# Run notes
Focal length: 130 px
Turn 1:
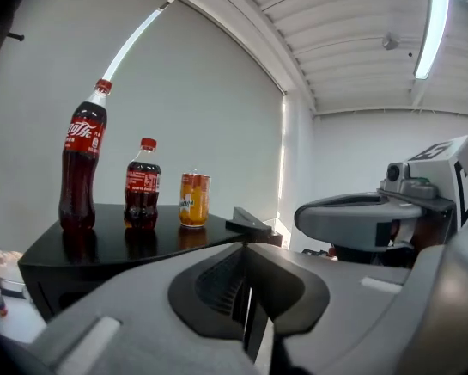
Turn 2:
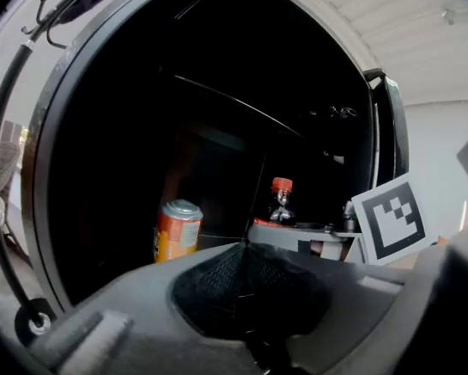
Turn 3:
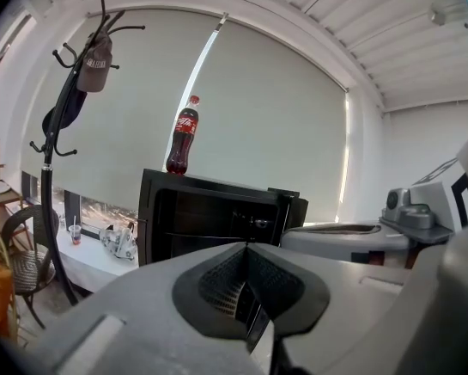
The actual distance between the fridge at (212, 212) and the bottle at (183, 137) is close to 1.3 feet.
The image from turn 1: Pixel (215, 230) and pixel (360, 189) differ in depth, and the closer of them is pixel (215, 230).
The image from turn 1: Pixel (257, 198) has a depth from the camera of 4.1 feet.
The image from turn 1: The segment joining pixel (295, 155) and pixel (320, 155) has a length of 3.5 feet.
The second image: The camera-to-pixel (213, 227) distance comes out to 1.3 feet.
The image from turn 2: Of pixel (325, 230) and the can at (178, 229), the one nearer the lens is pixel (325, 230).
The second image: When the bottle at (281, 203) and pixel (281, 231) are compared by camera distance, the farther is the bottle at (281, 203).
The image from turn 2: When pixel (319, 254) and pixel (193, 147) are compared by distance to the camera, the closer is pixel (319, 254).
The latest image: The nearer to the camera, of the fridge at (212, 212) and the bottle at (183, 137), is the bottle.
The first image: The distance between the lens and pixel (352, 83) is 3.9 feet.
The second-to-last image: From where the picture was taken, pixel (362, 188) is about 0.5 feet away.
